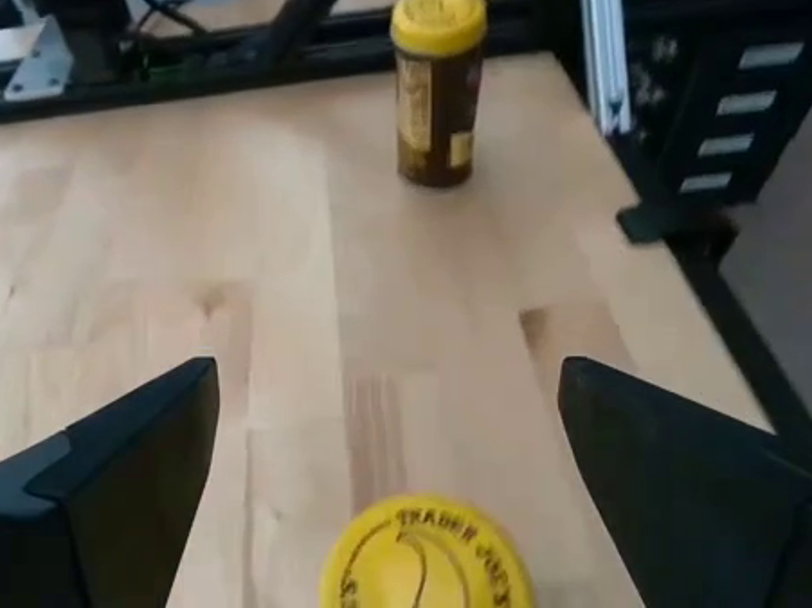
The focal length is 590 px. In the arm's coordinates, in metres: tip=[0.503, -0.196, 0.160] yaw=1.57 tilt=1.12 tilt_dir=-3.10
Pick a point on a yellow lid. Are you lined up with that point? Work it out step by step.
Yellow lid: pixel (427, 554)
Going straight down, the gripper lands at: (390, 501)
Offset right in the image ≈ 0.008 m
Offset up in the image ≈ -0.013 m
Image right, in the arm's axes = (cos(yaw), sin(yaw)) = (cos(1.57), sin(1.57)) = (0.001, 1.000)
Image up, in the arm's axes = (-sin(yaw), cos(yaw)) = (-1.000, 0.001)
Move = offset right × image right + offset up × image up = 0.008 × (0.001, 1.000) + (-0.013) × (-1.000, 0.001) = (0.013, 0.008) m
New position = tip + move = (0.503, -0.196) + (0.013, 0.008) = (0.516, -0.188) m
Distance to move = √(0.013² + 0.008²) = 0.015 m
Lined up (within 0.02 m)? 0.015 < 0.02, so yes
